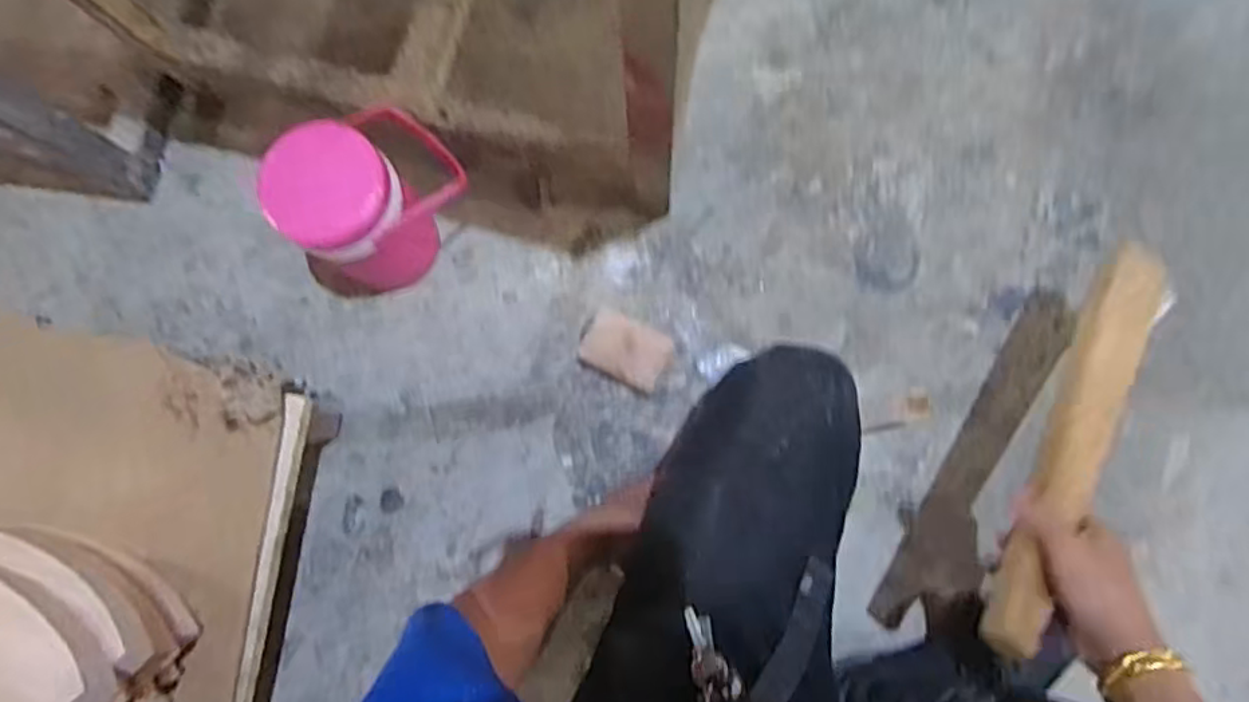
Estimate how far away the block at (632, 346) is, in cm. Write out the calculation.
Opposite edges: (583, 328), (665, 371)
Actual size ≈ 9.5 cm
Size in pixels = √((665 - 583)² + (371 - 328)²) = 93 px
Focal length ≈ 800 px
Distance from the camera = focal length · actual size / size in pixels = 800 · 9.5 / 93 = 81.7 cm
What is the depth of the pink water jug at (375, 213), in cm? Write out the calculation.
Opposite edges: (256, 185), (468, 185)
Actual size ≈ 20.3 cm
Size in pixels = 468 - 256 = 212 px
Distance from the camera = focal length · actual size / size in pixels = 800 · 20.3 / 212 = 76.6 cm
